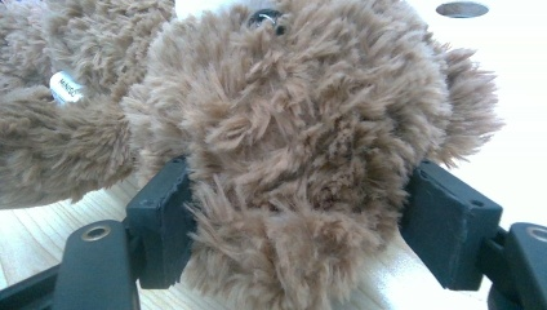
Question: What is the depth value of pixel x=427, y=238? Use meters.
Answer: 0.076 meters.

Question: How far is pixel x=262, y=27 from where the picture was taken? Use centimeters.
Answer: 7.3 centimeters.

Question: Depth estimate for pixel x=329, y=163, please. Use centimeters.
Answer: 7.5 centimeters.

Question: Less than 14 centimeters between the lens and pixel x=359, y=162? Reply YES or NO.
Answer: YES.

